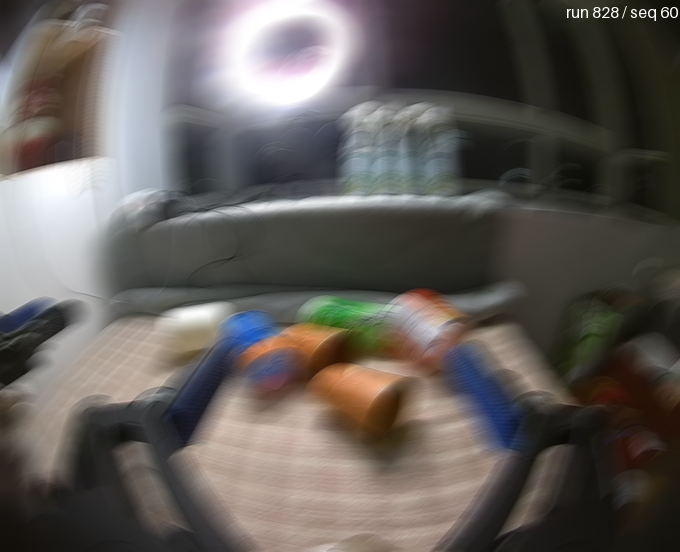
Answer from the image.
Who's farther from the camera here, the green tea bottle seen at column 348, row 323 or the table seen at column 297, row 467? The green tea bottle.
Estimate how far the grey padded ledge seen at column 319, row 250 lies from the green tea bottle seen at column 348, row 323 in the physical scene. Around 14.9 cm, point to point.
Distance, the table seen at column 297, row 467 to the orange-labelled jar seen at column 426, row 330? It's about 21.5 cm.
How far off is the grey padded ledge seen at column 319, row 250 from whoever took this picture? 45.5 cm, roughly.
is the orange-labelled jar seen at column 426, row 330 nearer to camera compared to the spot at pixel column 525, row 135 Yes.
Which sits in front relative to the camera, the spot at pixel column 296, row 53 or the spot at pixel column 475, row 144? It looks like the spot at pixel column 296, row 53 is nearer.
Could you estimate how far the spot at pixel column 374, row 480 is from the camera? Depth: 18.3 cm.
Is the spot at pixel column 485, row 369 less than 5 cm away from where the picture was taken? No.
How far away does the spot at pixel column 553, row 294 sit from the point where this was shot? 45.2 cm from the camera.
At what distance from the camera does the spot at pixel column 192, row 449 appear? The spot at pixel column 192, row 449 sits about 20.4 cm away.
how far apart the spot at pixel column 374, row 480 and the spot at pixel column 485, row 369 Around 18.9 cm.
